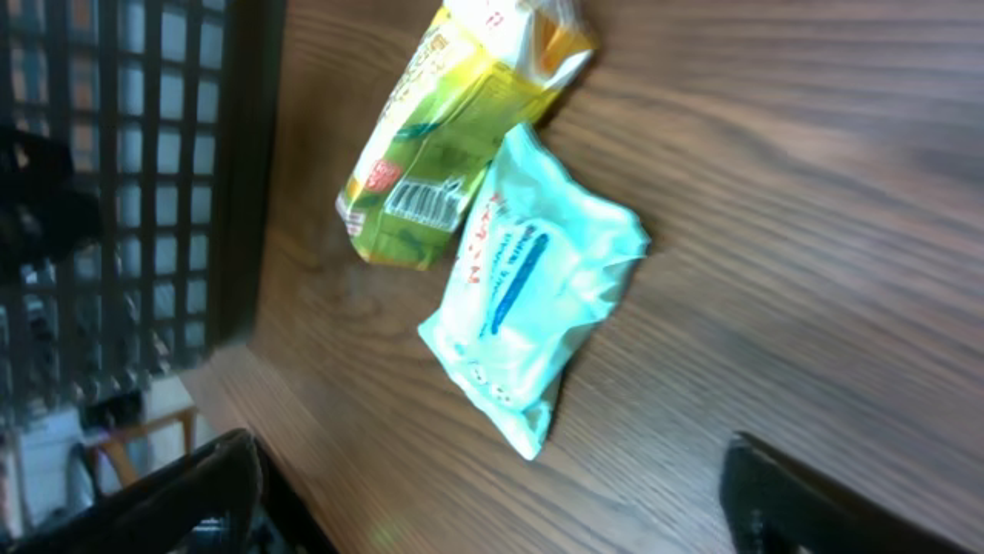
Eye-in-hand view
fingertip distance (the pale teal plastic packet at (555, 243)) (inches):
4
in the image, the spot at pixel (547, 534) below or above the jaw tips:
below
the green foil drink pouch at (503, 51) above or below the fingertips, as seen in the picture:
above
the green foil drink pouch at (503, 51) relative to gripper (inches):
right by 0; up by 3; forward by 5
